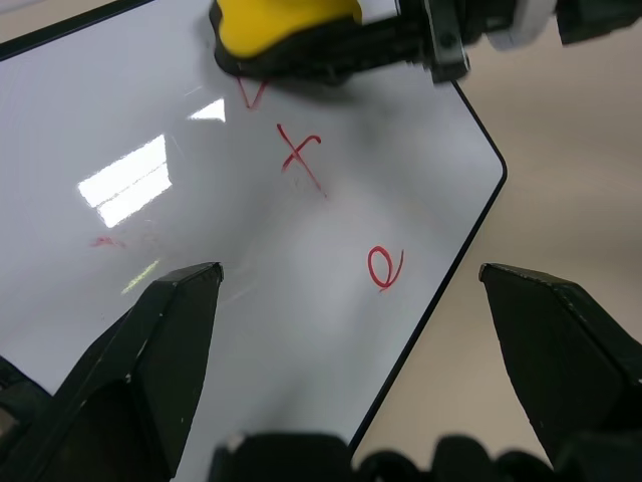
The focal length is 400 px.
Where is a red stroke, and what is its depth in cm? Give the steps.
Location: (384, 285)
Endpoints: (380, 290), (387, 252)
Apparent size = sqrt((387 - 380)**2 + (290 - 252)**2) = 39 px
Physical size ~ 2.2 cm
Depth = focal length * physical size / apparent size = 400 * 2.2 / 39 = 22.6 cm
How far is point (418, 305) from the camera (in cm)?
21.7
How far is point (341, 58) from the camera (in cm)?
16.9
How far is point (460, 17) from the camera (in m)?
0.15
